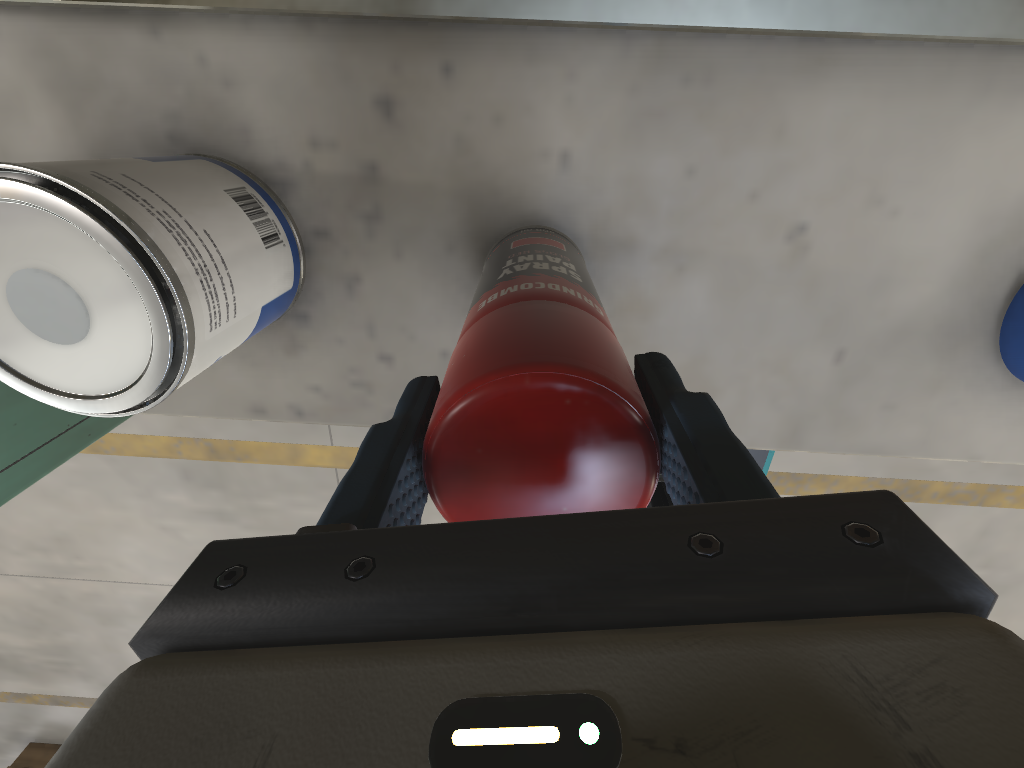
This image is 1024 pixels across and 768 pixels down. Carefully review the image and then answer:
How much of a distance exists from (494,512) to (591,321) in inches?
2.58

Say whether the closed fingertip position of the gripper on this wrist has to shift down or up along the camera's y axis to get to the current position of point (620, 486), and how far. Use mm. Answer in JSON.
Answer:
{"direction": "down", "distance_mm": 25}

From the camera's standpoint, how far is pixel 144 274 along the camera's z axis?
0.185 meters

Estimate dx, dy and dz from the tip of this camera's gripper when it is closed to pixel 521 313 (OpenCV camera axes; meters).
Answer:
(-0.006, -0.024, -0.018)

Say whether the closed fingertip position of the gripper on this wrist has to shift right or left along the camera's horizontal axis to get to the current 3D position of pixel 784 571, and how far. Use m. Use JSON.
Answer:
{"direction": "right", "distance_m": 0.026}

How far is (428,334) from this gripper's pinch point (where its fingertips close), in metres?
0.175

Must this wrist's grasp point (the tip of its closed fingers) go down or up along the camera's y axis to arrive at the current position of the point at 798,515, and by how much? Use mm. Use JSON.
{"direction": "down", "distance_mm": 17}

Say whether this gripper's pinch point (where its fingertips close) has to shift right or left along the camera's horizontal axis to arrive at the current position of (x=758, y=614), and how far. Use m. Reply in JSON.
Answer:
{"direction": "right", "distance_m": 0.021}

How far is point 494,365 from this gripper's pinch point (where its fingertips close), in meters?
0.048

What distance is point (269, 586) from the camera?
7.1cm

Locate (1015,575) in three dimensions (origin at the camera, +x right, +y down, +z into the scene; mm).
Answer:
(1572, 598, 1490)

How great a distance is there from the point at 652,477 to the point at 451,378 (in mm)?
60

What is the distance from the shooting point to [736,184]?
0.272 metres

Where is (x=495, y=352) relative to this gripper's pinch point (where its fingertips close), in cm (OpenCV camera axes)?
(-1.3, -1.0, -3.9)

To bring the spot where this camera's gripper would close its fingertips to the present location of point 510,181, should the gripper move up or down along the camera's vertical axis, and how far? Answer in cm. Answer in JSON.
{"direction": "up", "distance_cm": 11.9}

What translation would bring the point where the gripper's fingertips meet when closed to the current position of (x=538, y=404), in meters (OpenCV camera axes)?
(-0.002, 0.003, -0.049)

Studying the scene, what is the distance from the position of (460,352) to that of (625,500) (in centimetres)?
6.4

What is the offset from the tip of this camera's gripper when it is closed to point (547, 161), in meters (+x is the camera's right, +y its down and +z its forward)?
(0.011, -0.128, 0.107)

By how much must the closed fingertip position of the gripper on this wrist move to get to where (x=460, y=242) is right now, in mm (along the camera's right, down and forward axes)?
(-40, -89, 129)

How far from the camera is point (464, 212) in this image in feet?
0.935
